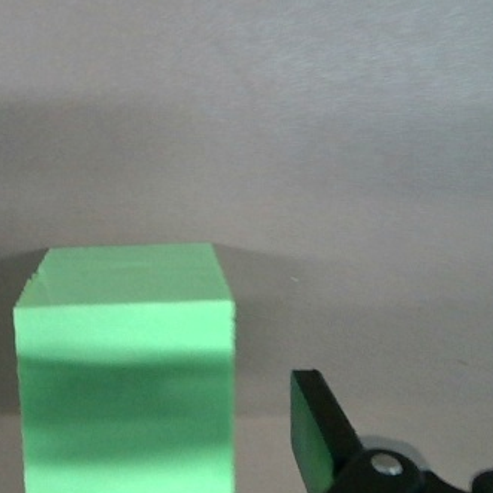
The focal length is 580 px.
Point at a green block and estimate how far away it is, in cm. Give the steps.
Pixel: (122, 389)
Endpoints: (19, 380), (234, 371)
Size in the image = sqrt((234 - 19)^2 + (380 - 371)^2) = 215 px
Real size ≈ 5.9 cm
Distance = focal length * real size / size in the image = 580 * 5.9 / 215 = 15.9 cm
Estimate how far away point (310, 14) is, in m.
0.206
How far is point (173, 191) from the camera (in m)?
0.215
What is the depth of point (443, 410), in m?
0.229
